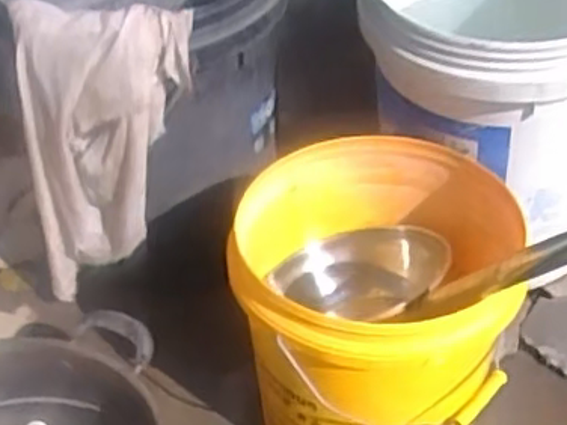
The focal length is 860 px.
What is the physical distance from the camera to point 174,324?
1076mm

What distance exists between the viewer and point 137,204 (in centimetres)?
92.8

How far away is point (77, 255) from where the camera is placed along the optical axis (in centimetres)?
100.4

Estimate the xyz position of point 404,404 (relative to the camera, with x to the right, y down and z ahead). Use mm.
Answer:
(107, 170, 735)

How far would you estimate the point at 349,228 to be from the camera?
913mm

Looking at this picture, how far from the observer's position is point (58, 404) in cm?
88.5

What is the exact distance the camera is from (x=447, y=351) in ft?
2.253

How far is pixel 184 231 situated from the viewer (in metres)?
1.022

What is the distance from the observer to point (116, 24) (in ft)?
2.630

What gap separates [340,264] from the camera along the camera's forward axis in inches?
36.40
